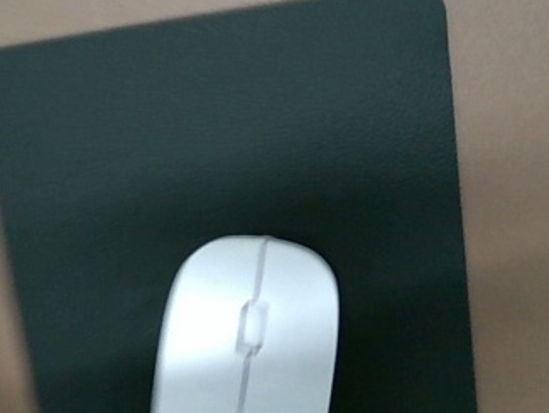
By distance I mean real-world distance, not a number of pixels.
As the crow flies, the spot at (19, 327) to the spot at (274, 11) is 14.1 cm.
The distance between the lens and the spot at (402, 222) is 22.1 cm.
The spot at (274, 11) sits 21.0 cm from the camera.
